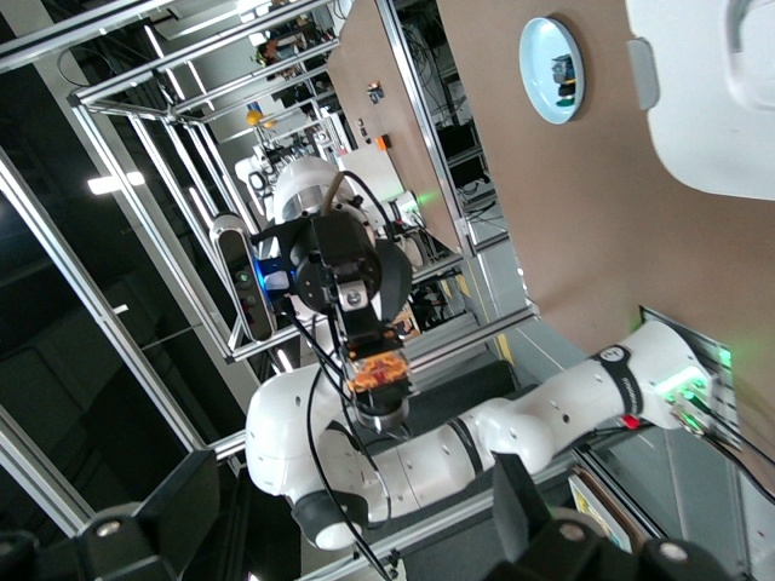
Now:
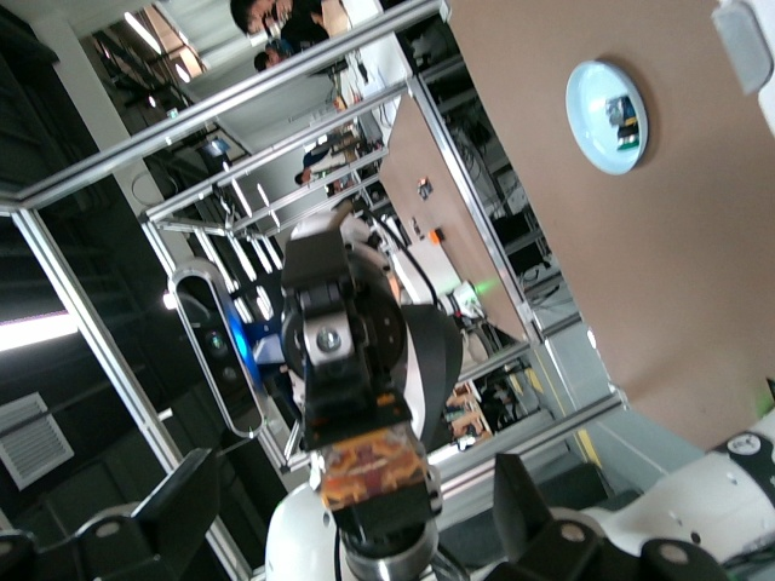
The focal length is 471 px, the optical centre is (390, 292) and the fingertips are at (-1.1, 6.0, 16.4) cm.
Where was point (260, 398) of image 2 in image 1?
[270, 316]
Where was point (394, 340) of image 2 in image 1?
[374, 281]
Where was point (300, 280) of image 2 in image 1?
[334, 258]
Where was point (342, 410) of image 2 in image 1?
[366, 340]
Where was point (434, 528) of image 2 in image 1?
[403, 404]
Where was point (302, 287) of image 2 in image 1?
[334, 263]
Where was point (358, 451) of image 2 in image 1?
[375, 362]
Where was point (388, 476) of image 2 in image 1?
[388, 374]
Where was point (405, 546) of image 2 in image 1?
[392, 410]
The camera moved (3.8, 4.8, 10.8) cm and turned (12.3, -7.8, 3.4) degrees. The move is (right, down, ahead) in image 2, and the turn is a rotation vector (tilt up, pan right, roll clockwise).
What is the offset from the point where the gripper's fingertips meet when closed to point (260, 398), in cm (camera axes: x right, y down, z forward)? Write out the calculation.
Match in image 1: (270, 316)
Lens distortion: small
Without the rotation = (270, 316) rotated by (-12.3, 7.8, -3.4) degrees = (338, 424)
Disparity in x = 338 − 260 = 78 px
Pixels from centre = 338 − 390 = -52 px
Depth = (focal length × move right − pixels from centre × move ahead) / disparity = (471 × 3.8 − (-52) × 10.8) / 78 = (1789.8 − (-561.6)) / 78 = 2351.4 / 78 = 30.1 cm
Right of the camera = (x − centre x) × depth / focal length = (260 − 390) × 30.1 / 471 = -8.3 cm
Down from the camera = (y − centre y) × depth / focal length = (398 − 292) × 30.1 / 471 = 6.8 cm
From the fingertips = (right, down, depth) − fingertips = (-8.3, 6.8, 30.1) − (-1.1, 6.0, 16.4) = (-7.2, 0.8, 13.7) cm
Would the fingertips close on that exact spot? no
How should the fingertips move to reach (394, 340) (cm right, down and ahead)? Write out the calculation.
Match in image 1: (374, 281)
Lens distortion: small
Without the rotation = (374, 281) rotated by (-12.3, 7.8, -3.4) degrees = (441, 383)
Disparity in x = 441 − 394 = 47 px
Pixels from centre = 441 − 390 = 51 px
Depth = (focal length × move right − pixels from centre × move ahead) / disparity = (471 × 3.8 − 51 × 10.8) / 47 = (1789.8 − 550.8) / 47 = 1239 / 47 = 26.4 cm
Right of the camera = (x − centre x) × depth / focal length = (394 − 390) × 26.4 / 471 = 0.2 cm
Down from the camera = (y − centre y) × depth / focal length = (340 − 292) × 26.4 / 471 = 2.7 cm
From the fingertips = (right, down, depth) − fingertips = (0.2, 2.7, 26.4) − (-1.1, 6.0, 16.4) = (1.3, -3.3, 10.0) cm
Would the fingertips close on that exact spot? no
